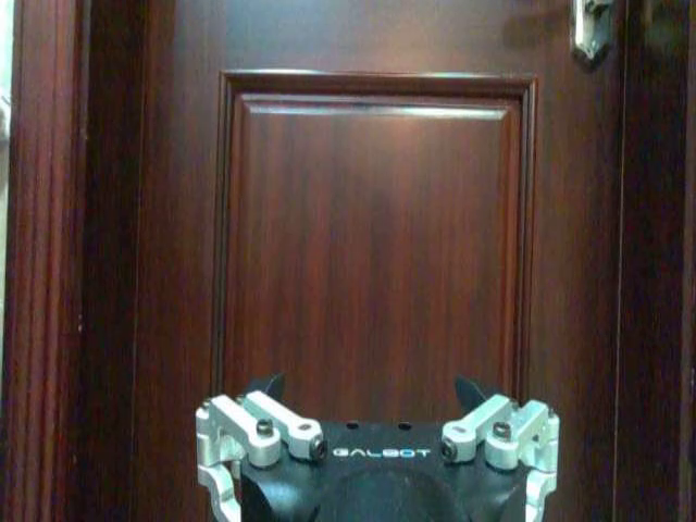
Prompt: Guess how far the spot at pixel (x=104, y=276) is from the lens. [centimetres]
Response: Approximately 45.1 centimetres.

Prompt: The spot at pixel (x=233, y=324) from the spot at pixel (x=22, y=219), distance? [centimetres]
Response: Approximately 25.1 centimetres.

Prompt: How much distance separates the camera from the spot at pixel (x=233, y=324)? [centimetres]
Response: Approximately 50.3 centimetres.

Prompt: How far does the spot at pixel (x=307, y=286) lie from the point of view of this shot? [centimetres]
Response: Approximately 49.8 centimetres.

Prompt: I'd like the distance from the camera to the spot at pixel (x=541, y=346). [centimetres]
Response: Approximately 47.6 centimetres.

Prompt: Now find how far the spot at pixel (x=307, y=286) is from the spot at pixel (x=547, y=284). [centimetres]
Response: Approximately 32.9 centimetres.

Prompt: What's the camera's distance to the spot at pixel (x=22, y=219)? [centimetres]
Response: Approximately 39.9 centimetres.

